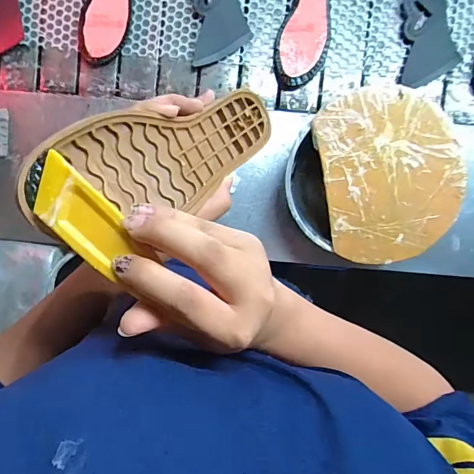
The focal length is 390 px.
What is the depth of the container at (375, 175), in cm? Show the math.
Opposite edges: (285, 174), (467, 174)
True size ≈ 26.8 cm
Apparent size = 467 − 285 = 182 px
Distance from the camera = focal length × true size ÷ apparent size = 390 × 26.8 ÷ 182 = 57.4 cm
